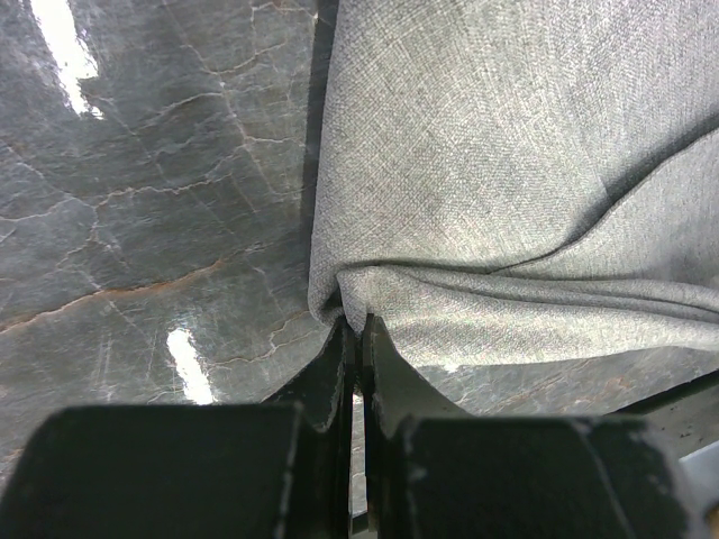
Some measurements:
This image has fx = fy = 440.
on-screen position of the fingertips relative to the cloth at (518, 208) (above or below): Below.
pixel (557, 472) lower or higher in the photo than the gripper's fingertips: Lower.
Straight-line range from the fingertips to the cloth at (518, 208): 6.9cm.
